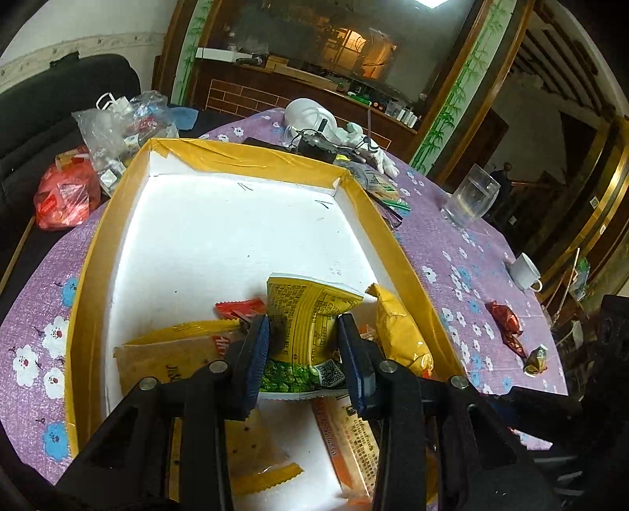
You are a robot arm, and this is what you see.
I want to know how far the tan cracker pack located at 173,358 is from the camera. 103mm
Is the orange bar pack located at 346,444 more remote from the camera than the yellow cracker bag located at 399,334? No
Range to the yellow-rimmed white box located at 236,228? 204mm
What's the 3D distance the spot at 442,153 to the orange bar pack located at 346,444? 1522mm
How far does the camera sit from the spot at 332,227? 257mm
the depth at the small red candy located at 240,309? 140mm
